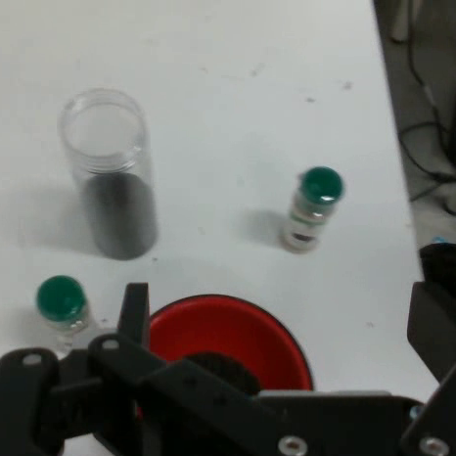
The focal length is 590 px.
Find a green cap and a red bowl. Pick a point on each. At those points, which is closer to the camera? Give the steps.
Green cap: pixel (61, 300), depth ~ 44.5 cm
Red bowl: pixel (226, 325), depth ~ 50.8 cm
Compare the depths: 44.5 < 50.8
Answer: green cap
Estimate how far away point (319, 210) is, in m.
0.499
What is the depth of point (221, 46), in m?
0.687
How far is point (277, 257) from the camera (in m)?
0.573
